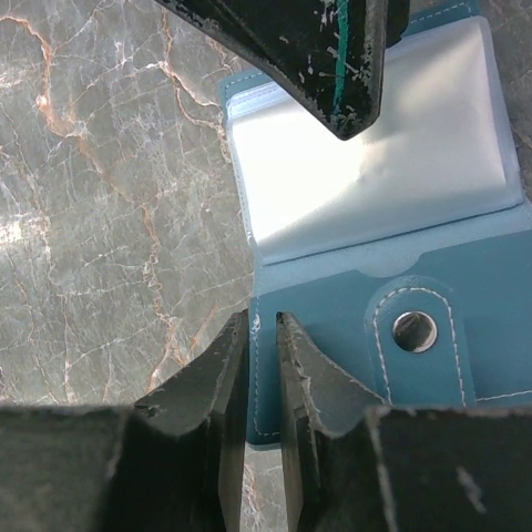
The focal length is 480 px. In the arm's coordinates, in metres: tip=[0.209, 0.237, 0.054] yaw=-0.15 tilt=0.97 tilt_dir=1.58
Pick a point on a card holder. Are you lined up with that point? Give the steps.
Card holder: pixel (365, 207)
Going straight down, the gripper lands at: (270, 319)
Gap right in the image ~ 0.031 m
Gap up in the image ~ 0.040 m
Image right, in the arm's axes = (cos(yaw), sin(yaw)) = (cos(-0.15), sin(-0.15)) = (0.989, -0.149)
Image up, in the arm's axes = (-sin(yaw), cos(yaw)) = (0.149, 0.989)
Move = gap right * image right + gap up * image up = 0.031 * (0.989, -0.149) + 0.040 * (0.149, 0.989) = (0.037, 0.035) m
Goal = tip + move = (0.209, 0.237) + (0.037, 0.035) = (0.246, 0.272) m
Length of the move = sqrt(0.037**2 + 0.035**2) = 0.051 m
Lined up (within 0.02 m)? 0.051 >= 0.02, so no
